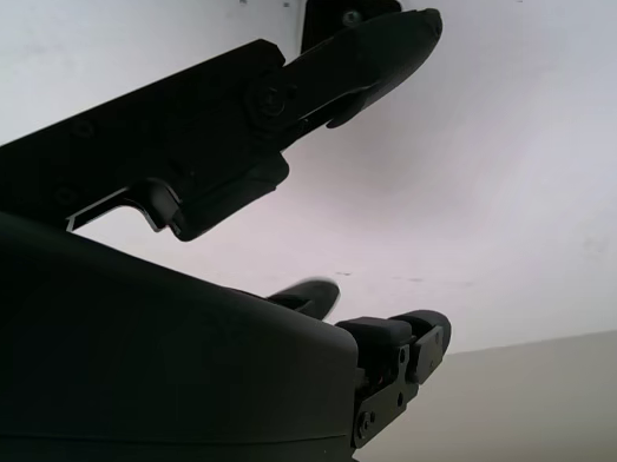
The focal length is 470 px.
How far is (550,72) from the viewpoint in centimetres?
23.7

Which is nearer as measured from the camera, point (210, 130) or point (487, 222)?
point (210, 130)

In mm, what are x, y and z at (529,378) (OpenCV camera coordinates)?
(309, 207, 642)

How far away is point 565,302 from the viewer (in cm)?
48.7

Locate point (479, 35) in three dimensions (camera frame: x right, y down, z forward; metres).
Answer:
(0.083, -0.095, 0.218)

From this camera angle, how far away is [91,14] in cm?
20.4

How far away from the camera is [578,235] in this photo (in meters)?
0.375

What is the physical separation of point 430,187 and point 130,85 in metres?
0.197

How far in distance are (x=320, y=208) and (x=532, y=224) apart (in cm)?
17.1

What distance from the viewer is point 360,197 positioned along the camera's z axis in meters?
0.321

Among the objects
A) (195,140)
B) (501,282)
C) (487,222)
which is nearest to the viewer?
(195,140)

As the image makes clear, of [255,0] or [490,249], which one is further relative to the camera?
[490,249]

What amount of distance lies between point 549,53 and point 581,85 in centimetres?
3.4

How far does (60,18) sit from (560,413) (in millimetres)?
748

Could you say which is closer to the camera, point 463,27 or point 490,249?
point 463,27

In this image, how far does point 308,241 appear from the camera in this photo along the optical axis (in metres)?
0.362

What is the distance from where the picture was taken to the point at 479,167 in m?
0.300

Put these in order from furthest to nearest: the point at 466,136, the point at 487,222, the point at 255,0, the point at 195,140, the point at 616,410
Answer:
the point at 616,410 → the point at 487,222 → the point at 466,136 → the point at 255,0 → the point at 195,140

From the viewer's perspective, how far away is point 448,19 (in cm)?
21.1

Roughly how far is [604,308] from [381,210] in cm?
34.4

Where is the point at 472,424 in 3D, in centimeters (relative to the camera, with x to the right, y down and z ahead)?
(24.7, 29.2, 69.5)

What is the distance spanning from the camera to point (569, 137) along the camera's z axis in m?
0.279

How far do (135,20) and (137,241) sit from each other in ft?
0.595
